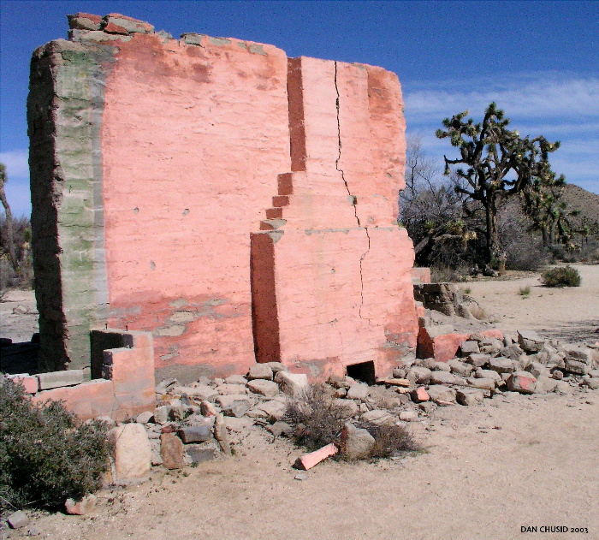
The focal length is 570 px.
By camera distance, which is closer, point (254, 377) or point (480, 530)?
point (480, 530)

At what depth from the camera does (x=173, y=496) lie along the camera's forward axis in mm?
4227

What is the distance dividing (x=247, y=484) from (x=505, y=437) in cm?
282

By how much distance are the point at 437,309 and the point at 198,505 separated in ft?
25.2

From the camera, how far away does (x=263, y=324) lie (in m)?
7.10

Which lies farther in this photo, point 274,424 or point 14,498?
point 274,424

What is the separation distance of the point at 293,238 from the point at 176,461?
10.7ft

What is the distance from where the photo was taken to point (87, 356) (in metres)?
6.10

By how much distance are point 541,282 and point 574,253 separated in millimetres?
14890

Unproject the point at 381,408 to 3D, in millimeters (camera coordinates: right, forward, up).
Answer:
(921, 6402, -1562)

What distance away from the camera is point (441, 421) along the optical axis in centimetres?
623

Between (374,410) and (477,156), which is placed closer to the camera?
(374,410)

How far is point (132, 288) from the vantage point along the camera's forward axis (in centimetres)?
632

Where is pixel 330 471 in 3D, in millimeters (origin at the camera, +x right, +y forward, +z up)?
(265, 4816, -1705)

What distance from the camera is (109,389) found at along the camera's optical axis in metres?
5.13

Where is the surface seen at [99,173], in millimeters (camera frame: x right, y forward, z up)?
(-2167, 6160, 1048)

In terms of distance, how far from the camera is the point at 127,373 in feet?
17.3

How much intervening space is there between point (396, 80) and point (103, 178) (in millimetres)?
4652

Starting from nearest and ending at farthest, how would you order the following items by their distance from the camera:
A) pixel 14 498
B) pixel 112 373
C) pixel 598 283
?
pixel 14 498 → pixel 112 373 → pixel 598 283

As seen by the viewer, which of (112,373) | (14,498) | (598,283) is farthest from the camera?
(598,283)

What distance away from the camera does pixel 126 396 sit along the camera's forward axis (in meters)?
5.24

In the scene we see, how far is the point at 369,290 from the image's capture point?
25.5 feet

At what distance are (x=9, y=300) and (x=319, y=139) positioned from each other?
14763mm
